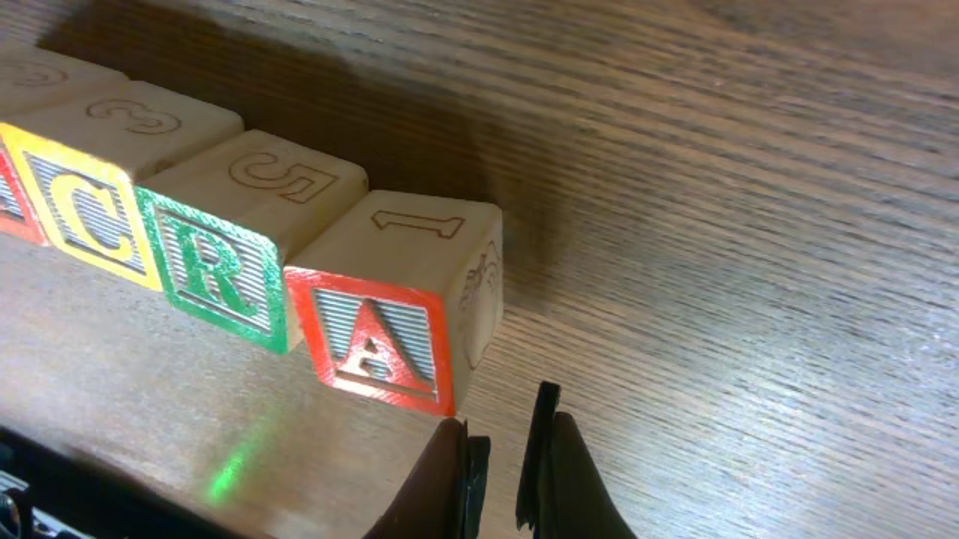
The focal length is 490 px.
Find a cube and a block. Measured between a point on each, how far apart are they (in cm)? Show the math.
Cube: at (92, 144), depth ≈ 8.7 cm
Block: at (394, 282), depth ≈ 7.7 cm
Offset across the image ≈ 6.1 cm
Depth offset = 8.7 - 7.7 = 1.0 cm
Distance = √(offset across the image² + depth offset²) = √(6.1² + 1.0²) = 6.2 cm
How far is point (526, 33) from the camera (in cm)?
7.7
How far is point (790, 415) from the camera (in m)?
0.10
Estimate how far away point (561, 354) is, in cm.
11.3
